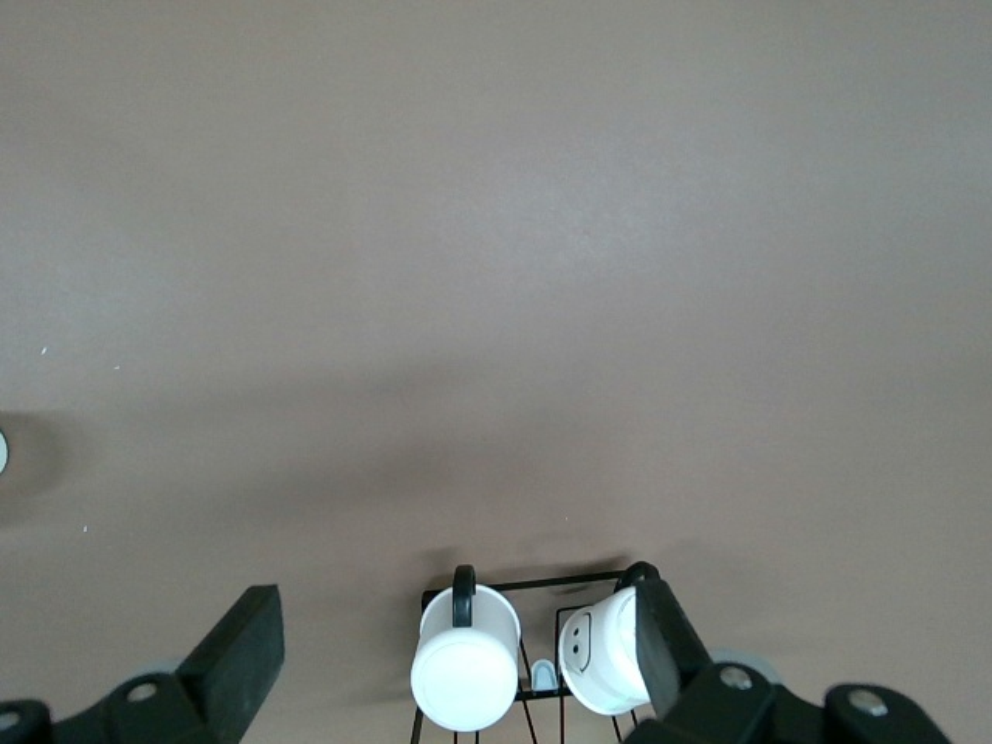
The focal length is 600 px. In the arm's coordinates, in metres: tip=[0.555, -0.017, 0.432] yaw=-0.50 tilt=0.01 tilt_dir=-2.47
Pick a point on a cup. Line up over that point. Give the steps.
Cup: at (462, 675)
Spot straight below the gripper: (487, 378)
Gap right in the picture ≈ -0.021 m
Gap up in the picture ≈ -0.221 m
Picture right, in the arm's axes = (cos(yaw), sin(yaw)) = (cos(-0.50), sin(-0.50)) = (0.878, -0.479)
Picture up, in the arm's axes = (-sin(yaw), cos(yaw)) = (0.479, 0.878)
Move = gap right × picture right + gap up × picture up = -0.021 × (0.878, -0.479) + (-0.221) × (0.479, 0.878) = (-0.124, -0.184) m
New position = tip + move = (0.555, -0.017) + (-0.124, -0.184) = (0.431, -0.201) m
Distance to move = √((-0.124)² + (-0.184)²) = 0.222 m
Lined up already (within 0.02 m)? 0.222 ≥ 0.02, so no
